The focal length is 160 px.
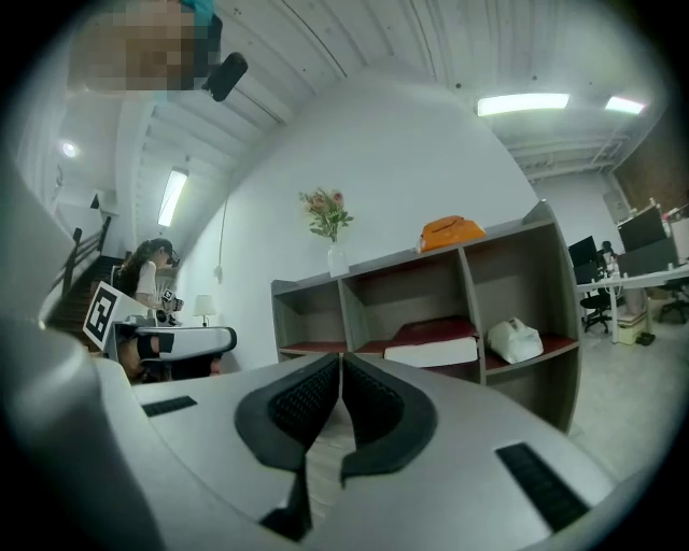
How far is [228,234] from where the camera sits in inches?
49.88

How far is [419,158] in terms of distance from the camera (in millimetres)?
518

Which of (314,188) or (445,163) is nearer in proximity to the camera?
(445,163)

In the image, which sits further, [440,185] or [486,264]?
[440,185]

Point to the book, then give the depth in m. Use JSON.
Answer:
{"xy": [432, 342], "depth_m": 0.234}

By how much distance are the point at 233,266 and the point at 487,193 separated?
1.53 m

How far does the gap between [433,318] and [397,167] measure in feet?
1.85

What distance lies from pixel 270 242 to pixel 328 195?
22.26 inches

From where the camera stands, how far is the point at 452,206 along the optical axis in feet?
1.47

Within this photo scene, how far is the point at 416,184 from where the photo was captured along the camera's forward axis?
51.6 cm

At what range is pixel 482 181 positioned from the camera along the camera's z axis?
40.1 centimetres

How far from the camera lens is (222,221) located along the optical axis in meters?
1.44

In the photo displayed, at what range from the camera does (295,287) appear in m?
0.55

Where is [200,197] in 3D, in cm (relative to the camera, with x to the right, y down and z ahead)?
(-214.6, -111.6, 182.5)

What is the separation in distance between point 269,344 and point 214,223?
5.661ft

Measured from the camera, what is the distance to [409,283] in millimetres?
484

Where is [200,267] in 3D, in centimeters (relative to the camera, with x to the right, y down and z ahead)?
(-183.5, -6.1, 167.6)

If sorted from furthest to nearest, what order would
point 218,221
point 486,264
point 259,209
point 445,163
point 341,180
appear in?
point 218,221, point 259,209, point 341,180, point 445,163, point 486,264
